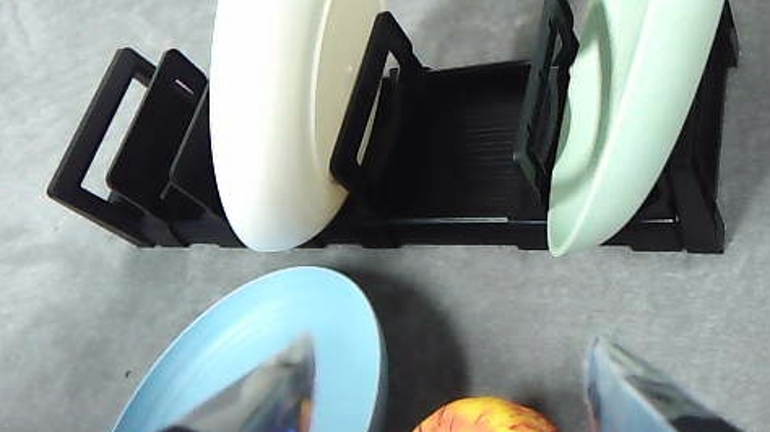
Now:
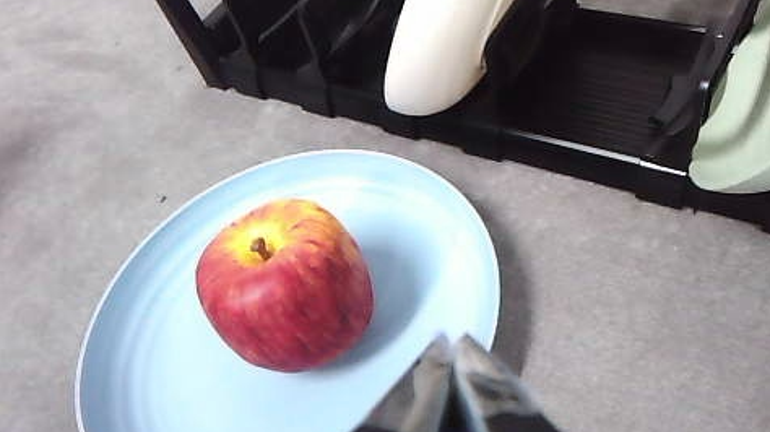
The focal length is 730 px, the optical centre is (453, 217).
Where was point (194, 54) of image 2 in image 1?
[112, 229]
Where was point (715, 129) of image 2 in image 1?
[570, 161]
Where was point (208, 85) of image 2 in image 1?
[138, 247]
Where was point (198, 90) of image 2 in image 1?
[131, 255]
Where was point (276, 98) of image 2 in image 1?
[197, 242]
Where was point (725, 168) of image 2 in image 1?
[573, 213]
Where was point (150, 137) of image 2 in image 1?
[103, 314]
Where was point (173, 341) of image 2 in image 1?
out of view
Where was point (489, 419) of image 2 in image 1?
on the gripper
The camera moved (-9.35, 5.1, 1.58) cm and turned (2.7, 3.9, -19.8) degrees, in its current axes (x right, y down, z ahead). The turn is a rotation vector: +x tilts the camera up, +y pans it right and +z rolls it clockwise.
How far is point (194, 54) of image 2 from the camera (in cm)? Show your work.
Match in image 1: (112, 229)
Lens distortion: small
Without the rotation = (112, 229) rotated by (-2.7, -3.9, 19.8) degrees = (62, 135)
Disparity in x = 62 - 194 = -132 px
Pixels from centre = 62 - 453 = -391 px
Depth = (focal length * move right - pixels from centre * move ahead) / disparity = (730 * (-9.35) - (-391) * 1.58) / (-132) = (-6825.5 - (-617.78)) / (-132) = -6207.72 / (-132) = 47.0 cm
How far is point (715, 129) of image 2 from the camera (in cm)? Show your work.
Match in image 1: (570, 161)
Lens distortion: small
Without the rotation = (570, 161) rotated by (-2.7, -3.9, 19.8) degrees = (526, 229)
Disparity in x = 526 - 715 = -189 px
Pixels from centre = 526 - 453 = 73 px
Depth = (focal length * move right - pixels from centre * move ahead) / disparity = (730 * (-9.35) - 73 * 1.58) / (-189) = (-6825.5 - 115.34) / (-189) = -6940.84 / (-189) = 36.7 cm
